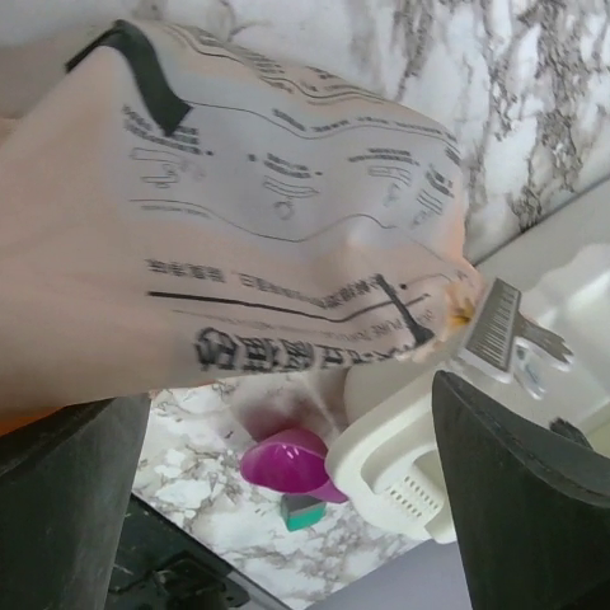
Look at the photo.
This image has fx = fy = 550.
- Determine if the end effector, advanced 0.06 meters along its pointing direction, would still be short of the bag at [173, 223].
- no
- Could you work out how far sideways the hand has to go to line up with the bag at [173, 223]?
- left: 0.029 meters
